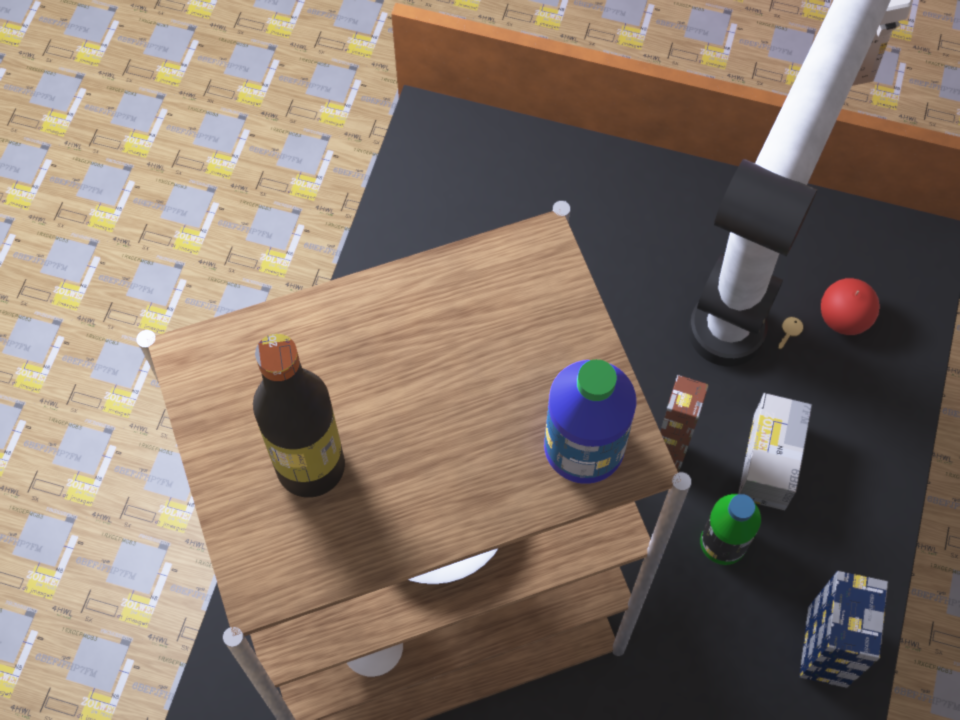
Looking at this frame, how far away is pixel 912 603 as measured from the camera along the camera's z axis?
2.56m

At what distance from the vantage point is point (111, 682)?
8.194ft

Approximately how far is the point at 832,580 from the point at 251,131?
1700 mm

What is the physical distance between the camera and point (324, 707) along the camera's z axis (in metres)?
1.57

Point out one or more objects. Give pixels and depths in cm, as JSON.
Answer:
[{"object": "box", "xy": [844, 629], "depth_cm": 165.7}]

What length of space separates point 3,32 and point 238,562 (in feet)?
7.21

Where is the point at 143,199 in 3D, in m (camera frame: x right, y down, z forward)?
(-0.673, -0.321, 2.896)

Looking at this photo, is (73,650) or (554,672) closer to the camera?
(554,672)

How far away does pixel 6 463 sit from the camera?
2.66 meters

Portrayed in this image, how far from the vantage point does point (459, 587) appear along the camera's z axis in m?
1.41

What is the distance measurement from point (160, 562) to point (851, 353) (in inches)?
50.84

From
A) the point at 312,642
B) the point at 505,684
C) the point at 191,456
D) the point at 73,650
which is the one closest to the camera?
the point at 191,456

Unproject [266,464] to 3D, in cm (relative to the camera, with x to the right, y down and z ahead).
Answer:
(-18.4, 9.0, 124.9)

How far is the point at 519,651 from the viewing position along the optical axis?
179.9 cm

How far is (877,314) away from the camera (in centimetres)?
195.4

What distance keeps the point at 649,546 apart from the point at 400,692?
1.657 ft

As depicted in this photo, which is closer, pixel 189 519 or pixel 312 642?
pixel 312 642

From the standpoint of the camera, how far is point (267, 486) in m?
1.24
